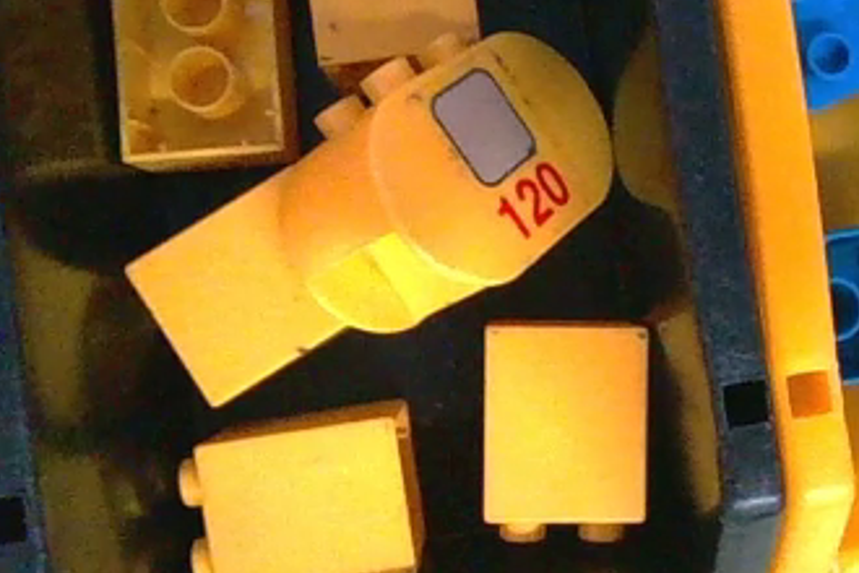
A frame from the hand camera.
One statement says the yellow bricks is right of the image centre; another says it is left. Which should be accepted, the first or the second?
(A) the first
(B) the second

A

In a list sorted by increasing x-coordinate, would an object exactly at the image centre come before or after the black bin near x=693, y=53?
(A) before
(B) after

A

If the yellow bricks is the target, which direction of camera turn would worsen the aim, left or right?
(A) right
(B) left

B

